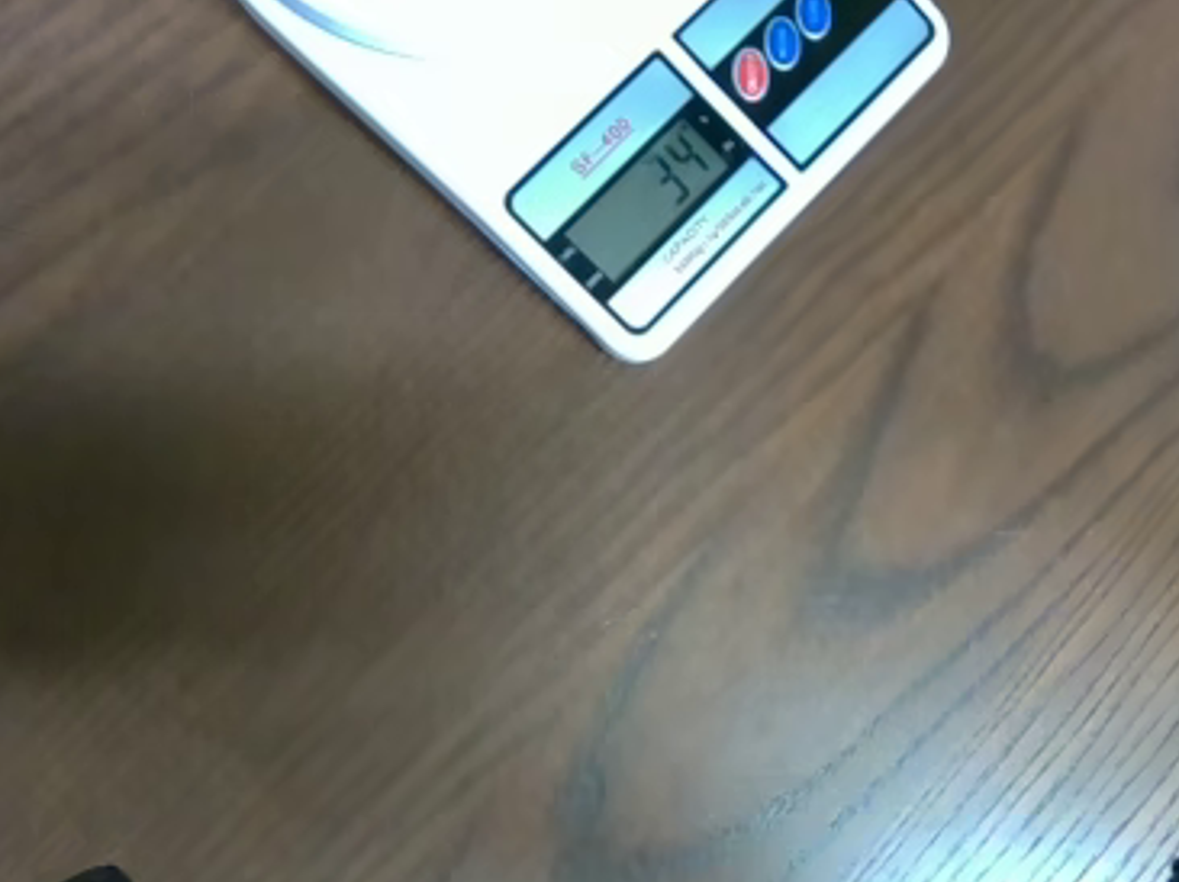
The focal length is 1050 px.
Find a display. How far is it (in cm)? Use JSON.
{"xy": [674, 172], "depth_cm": 30.8}
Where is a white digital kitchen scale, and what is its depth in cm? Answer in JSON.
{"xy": [632, 120], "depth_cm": 30.6}
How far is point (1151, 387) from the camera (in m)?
0.339
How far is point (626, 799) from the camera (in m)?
0.304
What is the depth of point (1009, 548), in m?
0.327
